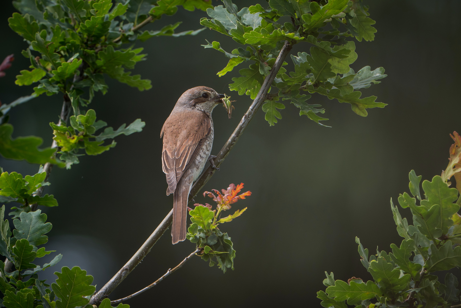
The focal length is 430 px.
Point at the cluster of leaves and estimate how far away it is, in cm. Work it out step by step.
Position in the image: (84, 134)
Edge pixels: (56, 142), (145, 123)
Apparent size = √((145 - 56)² + (142 - 123)²) = 91 px
Physical size ≈ 9.4 cm
Distance = focal length · physical size / apparent size = 430 · 9.4 / 91 = 44.4 cm
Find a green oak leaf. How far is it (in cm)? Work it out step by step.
Position in the image: (351, 99)
Edge pixels: (308, 87), (382, 107)
Apparent size = √((382 - 308)² + (107 - 87)²) = 77 px
Physical size ≈ 8.2 cm
Distance = focal length · physical size / apparent size = 430 · 8.2 / 77 = 45.8 cm
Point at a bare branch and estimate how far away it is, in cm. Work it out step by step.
Position in the image: (54, 146)
Edge pixels: (8, 271), (84, 61)
Apparent size = √((84 - 8)² + (271 - 61)²) = 223 px
Physical size ≈ 25.1 cm
Distance = focal length · physical size / apparent size = 430 · 25.1 / 223 = 48.4 cm
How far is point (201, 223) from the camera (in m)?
0.42
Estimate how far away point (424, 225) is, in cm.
34.3
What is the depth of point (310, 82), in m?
0.46
